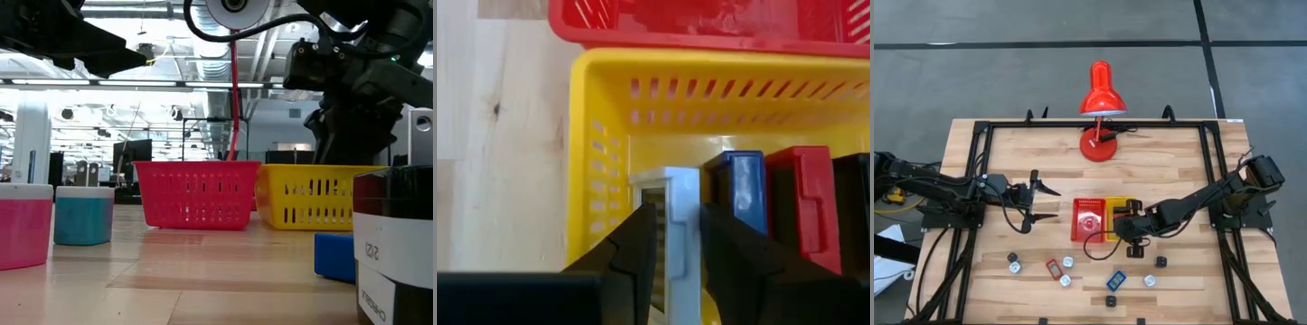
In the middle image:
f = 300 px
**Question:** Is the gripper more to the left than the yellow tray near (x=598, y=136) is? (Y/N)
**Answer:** N.

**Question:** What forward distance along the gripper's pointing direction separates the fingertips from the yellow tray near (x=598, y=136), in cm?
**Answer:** 0.6 centimeters.

